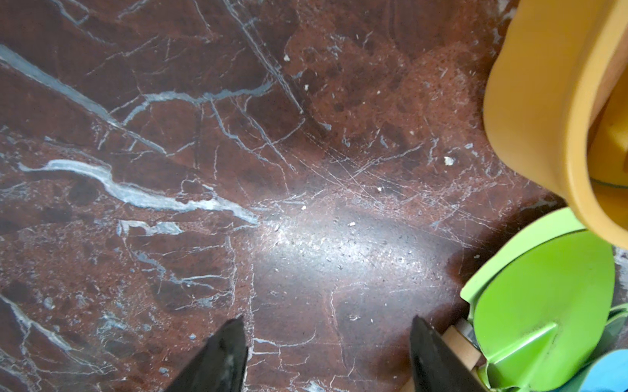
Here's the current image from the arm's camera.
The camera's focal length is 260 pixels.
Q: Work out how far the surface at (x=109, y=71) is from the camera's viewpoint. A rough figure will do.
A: Close to 13 centimeters.
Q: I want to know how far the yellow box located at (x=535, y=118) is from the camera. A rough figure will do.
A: The depth is 9 centimeters.
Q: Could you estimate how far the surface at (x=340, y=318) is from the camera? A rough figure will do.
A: About 18 centimeters from the camera.
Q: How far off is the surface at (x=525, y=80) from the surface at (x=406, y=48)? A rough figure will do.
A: Close to 5 centimeters.
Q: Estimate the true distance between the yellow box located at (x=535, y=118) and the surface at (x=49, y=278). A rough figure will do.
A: roughly 26 centimeters
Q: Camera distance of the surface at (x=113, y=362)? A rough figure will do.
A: 19 centimeters or so.
